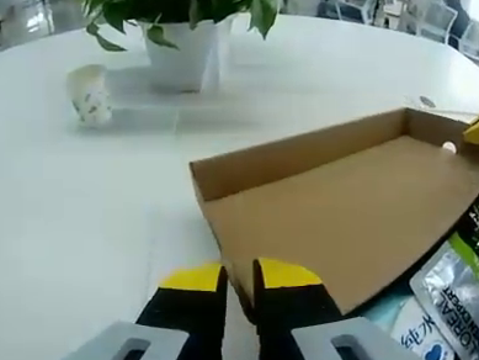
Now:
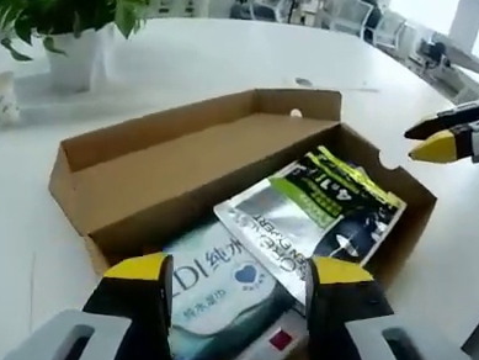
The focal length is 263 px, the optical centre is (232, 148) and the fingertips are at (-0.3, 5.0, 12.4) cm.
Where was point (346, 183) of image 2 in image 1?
out of view
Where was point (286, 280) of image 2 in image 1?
[463, 355]
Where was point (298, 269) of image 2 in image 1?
[472, 342]
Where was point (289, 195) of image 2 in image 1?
[467, 259]
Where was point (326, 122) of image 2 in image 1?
out of view
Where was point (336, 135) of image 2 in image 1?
out of view
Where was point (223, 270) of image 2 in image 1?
[415, 353]
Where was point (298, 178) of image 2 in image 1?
[470, 238]
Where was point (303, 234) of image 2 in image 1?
[477, 304]
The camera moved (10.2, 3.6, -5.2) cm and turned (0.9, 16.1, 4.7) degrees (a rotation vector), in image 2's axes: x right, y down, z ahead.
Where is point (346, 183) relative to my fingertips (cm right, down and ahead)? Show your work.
In image 1: out of view, so can't triangulate
Depth ≈ 25.3 cm
Right of the camera ≈ 11.8 cm
Down from the camera ≈ 3.6 cm
Offset = (right, down, depth) - fingertips = (11.8, 3.6, 25.3) - (-0.3, 5.0, 12.4) = (12.1, -1.4, 12.9) cm
Is that point where the fingertips would close? no
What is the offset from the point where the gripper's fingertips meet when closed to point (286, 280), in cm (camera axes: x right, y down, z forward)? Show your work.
In image 1: (463, 355)
Lens distortion: too large to triangulate
Depth ≈ 16.8 cm
Right of the camera ≈ 3.8 cm
Down from the camera ≈ 9.5 cm
Offset = (right, down, depth) - fingertips = (3.8, 9.5, 16.8) - (-0.3, 5.0, 12.4) = (4.1, 4.5, 4.4) cm
Is that point where the fingertips would close? no
